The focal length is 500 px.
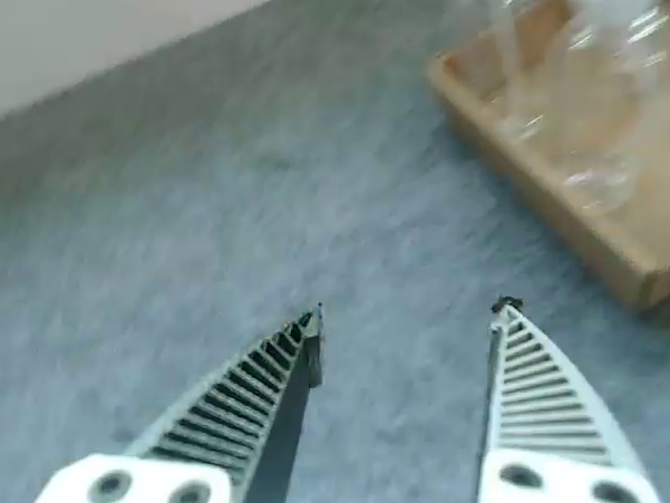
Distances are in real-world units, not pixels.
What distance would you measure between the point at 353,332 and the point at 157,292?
5.29 inches

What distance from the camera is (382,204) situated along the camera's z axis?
28.5 cm

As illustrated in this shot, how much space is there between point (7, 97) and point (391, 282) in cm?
43.5

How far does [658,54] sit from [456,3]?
0.439ft

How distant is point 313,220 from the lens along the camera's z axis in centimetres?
29.6

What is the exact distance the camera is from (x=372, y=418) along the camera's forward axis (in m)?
0.23

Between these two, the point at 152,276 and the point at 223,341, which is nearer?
the point at 223,341

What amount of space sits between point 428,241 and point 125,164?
0.25 meters

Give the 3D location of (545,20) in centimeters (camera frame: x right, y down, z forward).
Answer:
(11.5, -12.6, 27.5)

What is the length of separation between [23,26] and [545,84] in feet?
1.37

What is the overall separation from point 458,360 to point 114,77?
0.39 m

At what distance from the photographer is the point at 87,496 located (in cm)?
7.3

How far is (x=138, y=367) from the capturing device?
29.1 centimetres

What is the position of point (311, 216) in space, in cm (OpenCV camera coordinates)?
(-1.4, -2.1, 29.8)

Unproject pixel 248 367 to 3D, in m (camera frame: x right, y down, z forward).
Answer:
(-0.019, 0.025, 0.111)

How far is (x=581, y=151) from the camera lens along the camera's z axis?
0.26 m

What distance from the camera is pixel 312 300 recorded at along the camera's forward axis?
0.27 meters

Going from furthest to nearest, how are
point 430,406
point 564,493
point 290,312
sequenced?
1. point 290,312
2. point 430,406
3. point 564,493

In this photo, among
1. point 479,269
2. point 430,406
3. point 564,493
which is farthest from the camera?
point 479,269

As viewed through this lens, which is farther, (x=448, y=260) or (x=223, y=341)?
(x=223, y=341)

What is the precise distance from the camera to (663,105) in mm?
253

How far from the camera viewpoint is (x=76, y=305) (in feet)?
1.09
